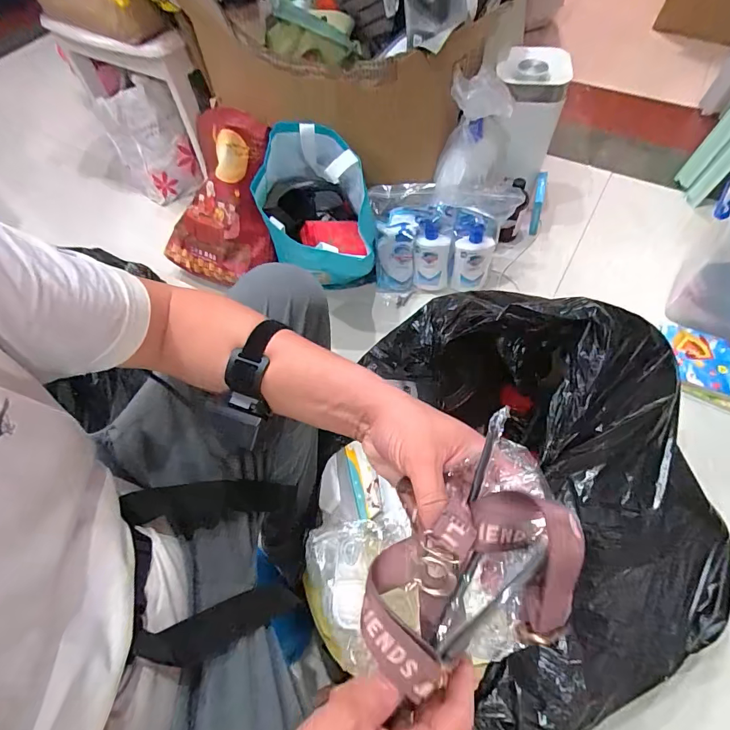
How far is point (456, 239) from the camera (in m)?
0.940
